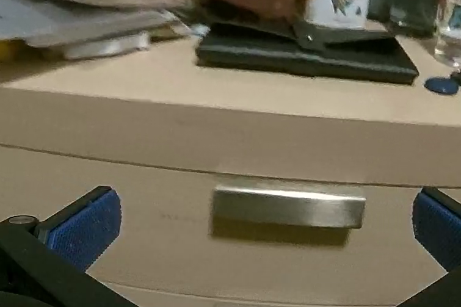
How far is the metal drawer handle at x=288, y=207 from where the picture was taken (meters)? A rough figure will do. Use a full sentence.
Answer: From the lens, the metal drawer handle at x=288, y=207 is about 0.28 meters away.
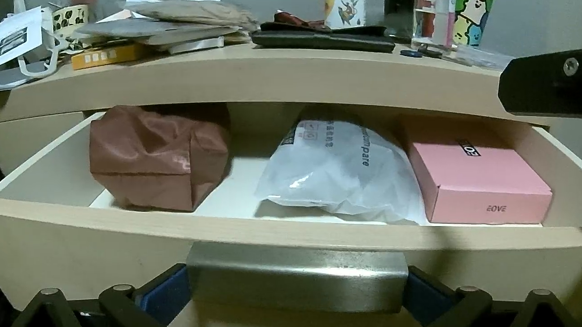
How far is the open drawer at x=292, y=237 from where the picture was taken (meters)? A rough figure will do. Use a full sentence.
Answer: From the lens, the open drawer at x=292, y=237 is about 0.14 meters away.
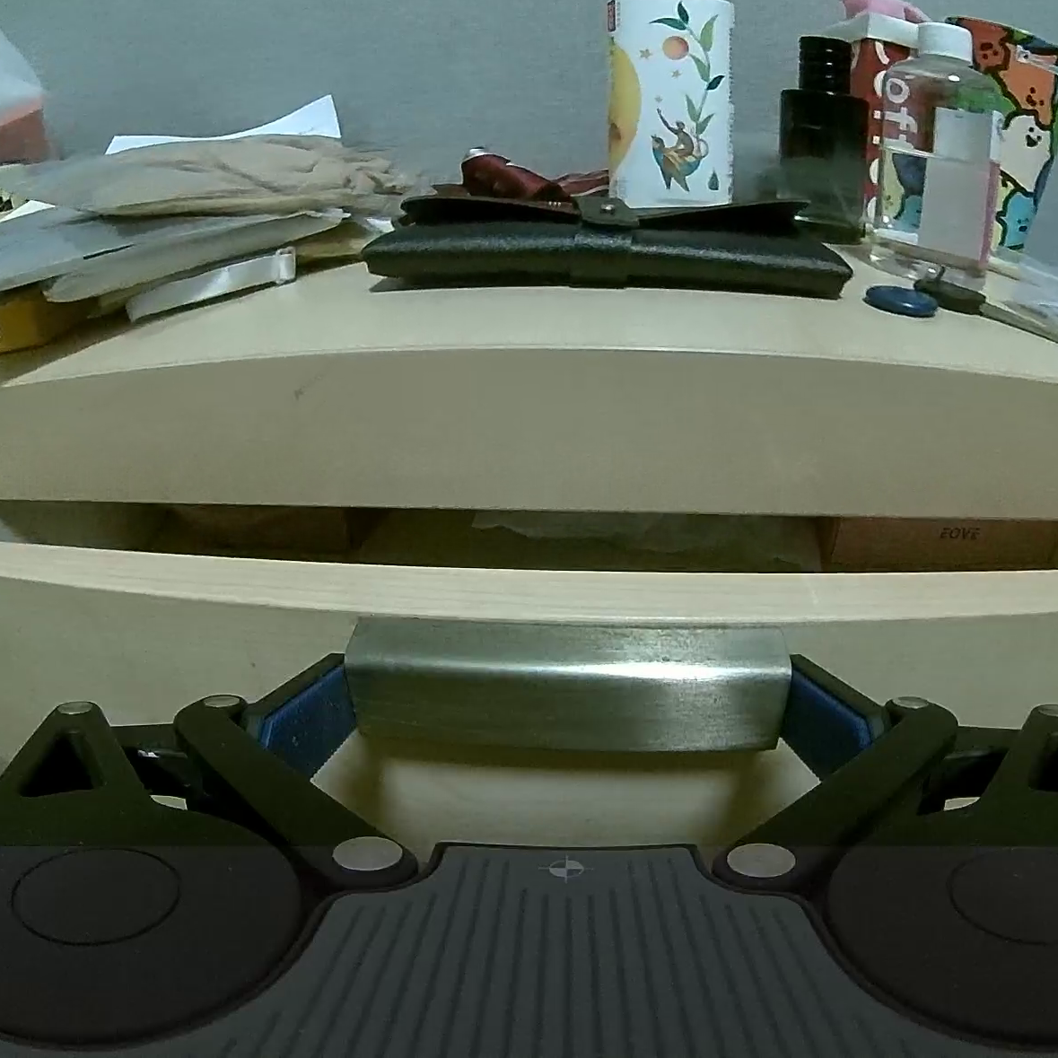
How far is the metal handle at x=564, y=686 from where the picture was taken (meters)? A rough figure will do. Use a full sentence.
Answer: From the lens, the metal handle at x=564, y=686 is about 0.12 meters away.
